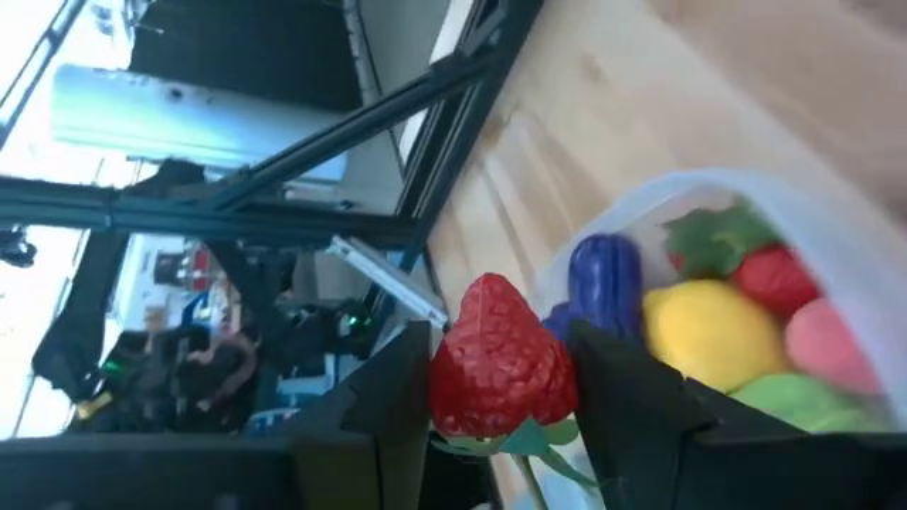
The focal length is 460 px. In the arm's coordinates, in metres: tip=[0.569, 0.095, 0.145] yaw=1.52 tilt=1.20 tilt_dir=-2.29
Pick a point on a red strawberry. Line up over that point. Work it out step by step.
Red strawberry: pixel (502, 381)
Going straight down, the gripper lands at: (500, 336)
Gap right in the image ≈ 0.014 m
Gap up in the image ≈ -0.010 m
Image right, in the arm's axes = (cos(yaw), sin(yaw)) = (cos(1.52), sin(1.52)) = (0.051, 0.999)
Image up, in the arm's axes = (-sin(yaw), cos(yaw)) = (-0.999, 0.051)
Move = gap right × image right + gap up × image up = 0.014 × (0.051, 0.999) + (-0.010) × (-0.999, 0.051) = (0.011, 0.013) m
New position = tip + move = (0.569, 0.095) + (0.011, 0.013) = (0.580, 0.108) m
Length of the move = √(0.011² + 0.013²) = 0.017 m
Already lined up (within 0.02 m)? 0.017 < 0.02, so yes
